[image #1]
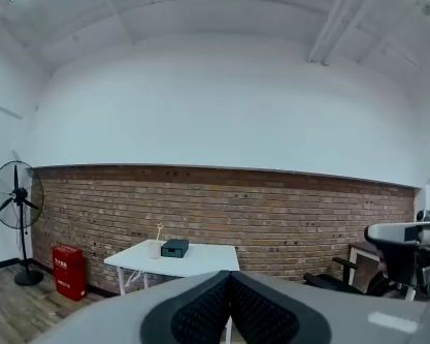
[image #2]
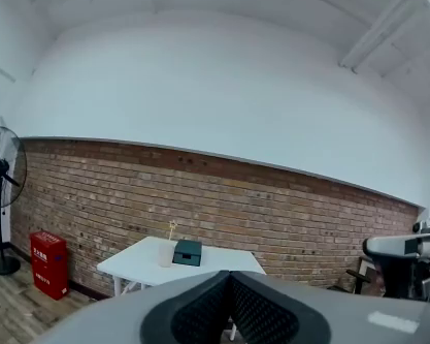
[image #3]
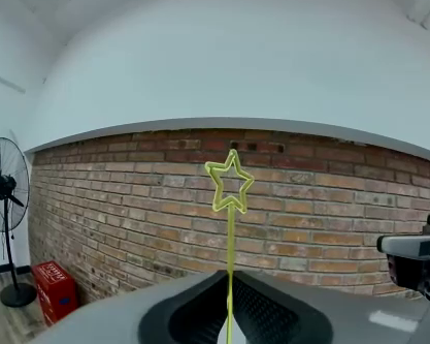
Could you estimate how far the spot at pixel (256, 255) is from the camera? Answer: Approximately 1.8 feet.
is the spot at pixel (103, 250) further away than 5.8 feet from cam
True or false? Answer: false
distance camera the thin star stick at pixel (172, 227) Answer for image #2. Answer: It's about 3.6 feet away.
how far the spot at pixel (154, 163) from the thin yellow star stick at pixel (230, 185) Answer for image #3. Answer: About 1.3 feet.
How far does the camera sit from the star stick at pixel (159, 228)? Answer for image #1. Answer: 4.2 feet or so.
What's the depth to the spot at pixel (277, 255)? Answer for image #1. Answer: It's about 3.9 feet away.
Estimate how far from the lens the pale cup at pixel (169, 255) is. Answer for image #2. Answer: About 2.2 feet.
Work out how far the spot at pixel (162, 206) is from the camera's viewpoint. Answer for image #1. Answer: It's about 4.5 feet away.
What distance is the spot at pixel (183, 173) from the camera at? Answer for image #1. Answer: It's about 4.6 feet away.
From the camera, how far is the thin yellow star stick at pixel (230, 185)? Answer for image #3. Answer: Close to 2.1 feet.
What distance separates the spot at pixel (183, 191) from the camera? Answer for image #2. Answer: Approximately 3.8 feet.
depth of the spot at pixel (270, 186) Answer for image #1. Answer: Roughly 4.4 feet.
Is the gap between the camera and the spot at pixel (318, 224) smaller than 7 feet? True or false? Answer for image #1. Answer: true
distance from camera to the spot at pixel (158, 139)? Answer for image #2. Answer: It's about 3.6 feet away.
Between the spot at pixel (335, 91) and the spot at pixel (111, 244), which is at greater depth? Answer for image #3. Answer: The spot at pixel (111, 244) is further away.
